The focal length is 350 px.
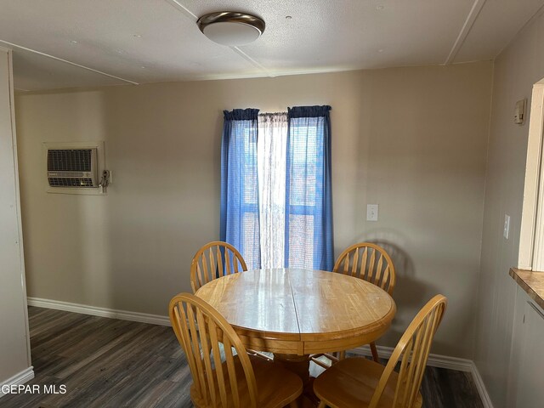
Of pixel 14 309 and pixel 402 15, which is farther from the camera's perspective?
pixel 14 309

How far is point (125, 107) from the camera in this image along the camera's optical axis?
3.22 metres

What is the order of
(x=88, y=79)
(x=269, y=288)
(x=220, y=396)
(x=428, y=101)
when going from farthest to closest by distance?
(x=88, y=79) > (x=428, y=101) > (x=269, y=288) > (x=220, y=396)

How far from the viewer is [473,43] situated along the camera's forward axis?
2082 millimetres

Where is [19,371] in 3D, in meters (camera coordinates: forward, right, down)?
(2.41, -1.74, 1.16)

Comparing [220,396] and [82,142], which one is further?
[82,142]

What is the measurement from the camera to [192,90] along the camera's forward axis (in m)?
3.04

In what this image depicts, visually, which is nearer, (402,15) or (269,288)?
(402,15)

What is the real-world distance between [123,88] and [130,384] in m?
2.46

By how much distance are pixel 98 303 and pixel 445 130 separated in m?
3.51

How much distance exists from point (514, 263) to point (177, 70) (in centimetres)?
259

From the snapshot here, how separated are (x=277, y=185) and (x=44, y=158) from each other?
2.44m

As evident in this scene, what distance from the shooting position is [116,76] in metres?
2.93

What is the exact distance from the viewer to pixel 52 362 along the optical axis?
2666 mm

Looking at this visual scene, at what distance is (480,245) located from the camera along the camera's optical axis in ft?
8.24

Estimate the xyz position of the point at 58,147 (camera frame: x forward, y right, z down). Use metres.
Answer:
(3.45, -2.11, -0.56)

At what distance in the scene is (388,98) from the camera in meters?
2.60

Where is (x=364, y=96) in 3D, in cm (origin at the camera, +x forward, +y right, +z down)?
(265, 70, -82)

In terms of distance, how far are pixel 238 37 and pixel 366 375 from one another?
187 cm

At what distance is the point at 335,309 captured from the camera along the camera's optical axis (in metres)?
1.77

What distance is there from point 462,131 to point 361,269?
121cm

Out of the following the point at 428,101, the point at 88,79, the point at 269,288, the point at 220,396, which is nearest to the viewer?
the point at 220,396

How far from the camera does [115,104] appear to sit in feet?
10.6
